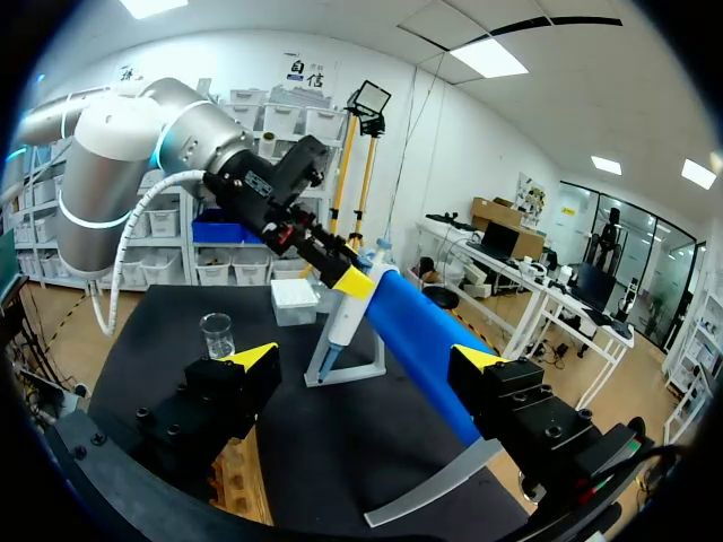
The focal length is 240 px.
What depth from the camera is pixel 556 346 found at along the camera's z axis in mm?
1879

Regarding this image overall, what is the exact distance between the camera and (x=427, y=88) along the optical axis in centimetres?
218.8

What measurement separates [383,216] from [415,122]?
1.17 m

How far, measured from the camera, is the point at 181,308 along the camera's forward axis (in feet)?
1.62

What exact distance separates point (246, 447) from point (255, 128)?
210.3 centimetres

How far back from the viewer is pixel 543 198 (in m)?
3.81

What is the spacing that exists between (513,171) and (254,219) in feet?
13.90

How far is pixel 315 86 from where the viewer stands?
1.80 metres

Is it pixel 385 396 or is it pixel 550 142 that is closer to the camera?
pixel 385 396

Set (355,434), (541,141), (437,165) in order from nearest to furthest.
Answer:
(355,434) < (437,165) < (541,141)

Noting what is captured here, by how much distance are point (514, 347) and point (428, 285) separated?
1.06 m

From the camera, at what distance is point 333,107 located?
1.95 metres

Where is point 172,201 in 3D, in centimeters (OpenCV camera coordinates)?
(-181.9, -58.9, 162.9)

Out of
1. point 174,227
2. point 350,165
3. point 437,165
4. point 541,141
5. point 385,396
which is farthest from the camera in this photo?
point 541,141

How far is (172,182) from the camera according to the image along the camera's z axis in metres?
0.14

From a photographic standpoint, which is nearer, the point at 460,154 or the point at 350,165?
the point at 350,165

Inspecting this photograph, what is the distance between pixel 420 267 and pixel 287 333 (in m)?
1.49

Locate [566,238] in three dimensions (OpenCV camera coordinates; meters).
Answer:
(4.669, -0.596, 4.086)

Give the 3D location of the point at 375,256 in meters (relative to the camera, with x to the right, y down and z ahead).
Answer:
(0.010, -0.009, 0.270)

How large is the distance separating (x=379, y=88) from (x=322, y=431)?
1856 mm

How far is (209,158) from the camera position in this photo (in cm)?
17.4

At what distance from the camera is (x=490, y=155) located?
9.553 ft
